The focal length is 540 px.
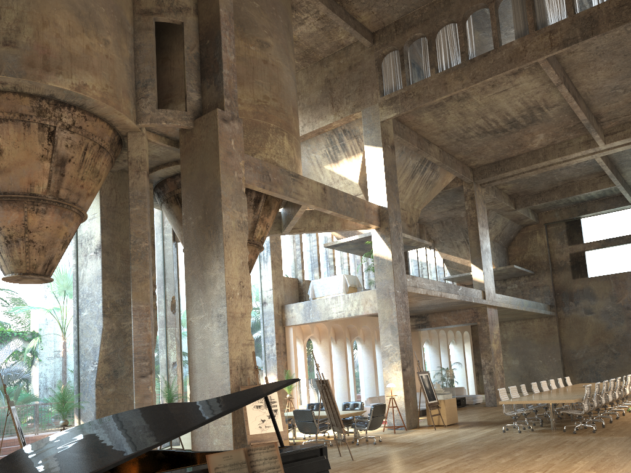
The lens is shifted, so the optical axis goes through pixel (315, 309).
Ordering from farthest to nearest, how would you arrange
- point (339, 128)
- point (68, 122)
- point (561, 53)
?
point (339, 128), point (561, 53), point (68, 122)

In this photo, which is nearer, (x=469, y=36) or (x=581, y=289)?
(x=469, y=36)

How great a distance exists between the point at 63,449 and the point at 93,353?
9.60 metres

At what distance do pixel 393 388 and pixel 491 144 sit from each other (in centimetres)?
1002

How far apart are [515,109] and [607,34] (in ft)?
12.3

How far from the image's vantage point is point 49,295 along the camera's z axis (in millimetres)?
45150

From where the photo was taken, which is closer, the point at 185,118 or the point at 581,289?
the point at 185,118

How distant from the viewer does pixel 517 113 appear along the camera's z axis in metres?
17.0

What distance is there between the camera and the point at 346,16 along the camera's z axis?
49.0 ft

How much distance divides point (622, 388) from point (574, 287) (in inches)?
539

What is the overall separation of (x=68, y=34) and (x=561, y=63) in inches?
475

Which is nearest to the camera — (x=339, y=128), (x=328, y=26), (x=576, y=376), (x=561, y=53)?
(x=561, y=53)

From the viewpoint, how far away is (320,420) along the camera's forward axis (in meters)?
12.2

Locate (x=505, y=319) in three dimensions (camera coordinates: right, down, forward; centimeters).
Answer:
(983, 50, 2801)

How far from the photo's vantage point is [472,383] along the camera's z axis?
29346 millimetres

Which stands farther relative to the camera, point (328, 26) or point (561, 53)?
point (328, 26)

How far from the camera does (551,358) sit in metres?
28.0

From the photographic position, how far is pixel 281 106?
41.7 feet

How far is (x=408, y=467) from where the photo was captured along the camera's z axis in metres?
9.03

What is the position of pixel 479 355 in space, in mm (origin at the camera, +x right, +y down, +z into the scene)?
(9174, 2580, 30368)

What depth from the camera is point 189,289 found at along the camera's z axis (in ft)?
32.4

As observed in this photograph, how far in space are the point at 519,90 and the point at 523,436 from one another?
9945 millimetres

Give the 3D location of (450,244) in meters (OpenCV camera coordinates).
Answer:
(6.93, -3.36, 27.75)
